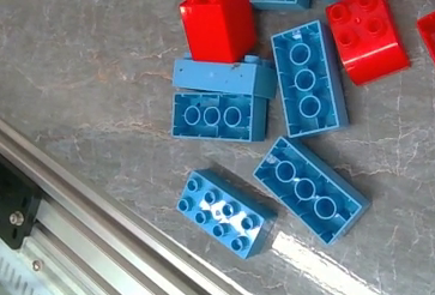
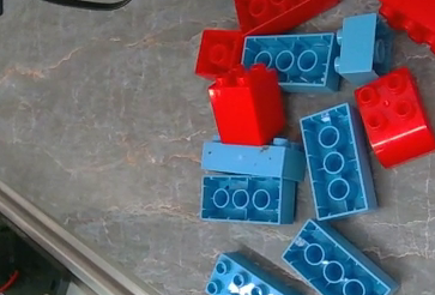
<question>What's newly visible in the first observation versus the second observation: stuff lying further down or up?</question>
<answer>Down</answer>
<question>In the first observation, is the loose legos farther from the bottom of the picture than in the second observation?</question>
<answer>Yes</answer>
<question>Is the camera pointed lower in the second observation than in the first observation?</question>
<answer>No</answer>
